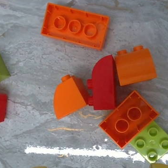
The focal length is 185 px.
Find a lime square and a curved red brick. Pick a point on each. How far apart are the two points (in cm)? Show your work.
Lime square: pixel (152, 141), depth ≈ 17.0 cm
Curved red brick: pixel (104, 82), depth ≈ 16.1 cm
Gap across the image ≈ 7.0 cm
Depth gap = 17.0 - 16.1 = 0.9 cm
Total distance = sqrt(gap across the image^2 + depth gap^2) = sqrt(7.0^2 + 0.9^2) = 7.1 cm
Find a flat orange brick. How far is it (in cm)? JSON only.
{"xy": [75, 26], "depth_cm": 18.1}
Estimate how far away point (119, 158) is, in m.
0.197
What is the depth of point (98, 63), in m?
0.160
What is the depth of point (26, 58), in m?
0.203
